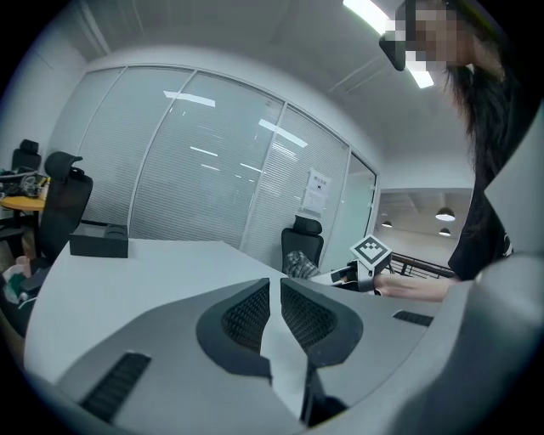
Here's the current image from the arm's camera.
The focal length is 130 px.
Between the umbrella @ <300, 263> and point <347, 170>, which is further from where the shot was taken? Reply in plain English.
Point <347, 170> is more distant.
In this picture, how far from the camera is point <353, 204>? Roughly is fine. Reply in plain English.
Approximately 1.7 metres.
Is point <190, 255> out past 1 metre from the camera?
no
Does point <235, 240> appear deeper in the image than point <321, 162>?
no
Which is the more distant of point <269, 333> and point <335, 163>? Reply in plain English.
Probably point <335, 163>.
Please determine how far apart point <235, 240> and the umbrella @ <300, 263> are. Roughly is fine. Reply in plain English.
Straight line: 0.9 metres.
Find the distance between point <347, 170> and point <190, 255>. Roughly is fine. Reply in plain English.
Somewhere around 1.9 metres.
